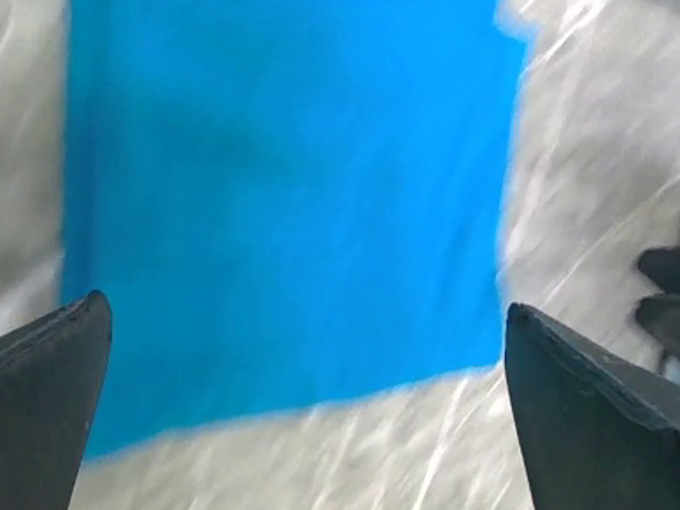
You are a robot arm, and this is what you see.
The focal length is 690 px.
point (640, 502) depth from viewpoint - 8.5 cm.
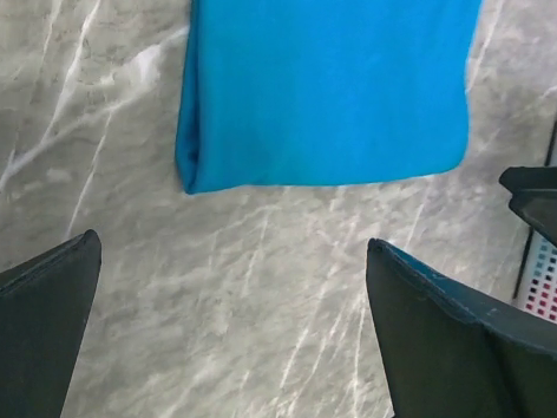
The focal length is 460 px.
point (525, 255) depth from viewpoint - 58.5 cm.
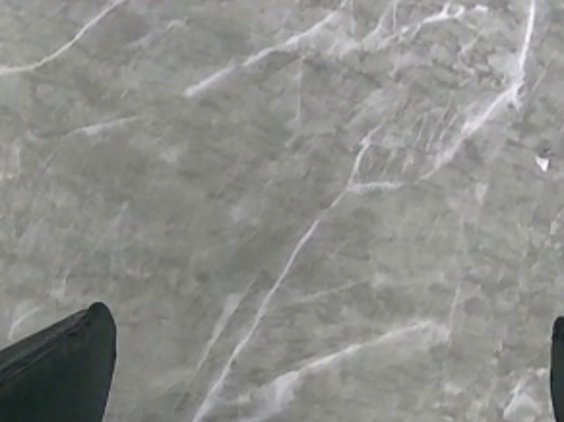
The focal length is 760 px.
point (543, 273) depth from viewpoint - 39.4 cm.
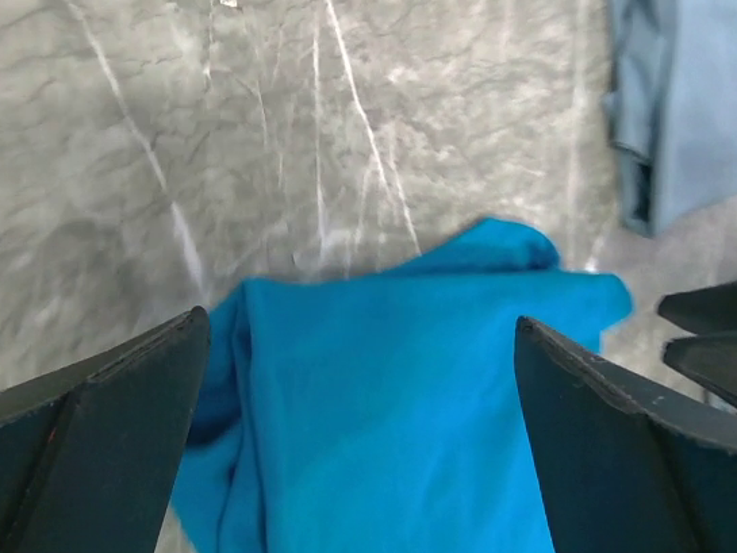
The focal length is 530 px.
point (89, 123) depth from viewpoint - 17.9 cm.
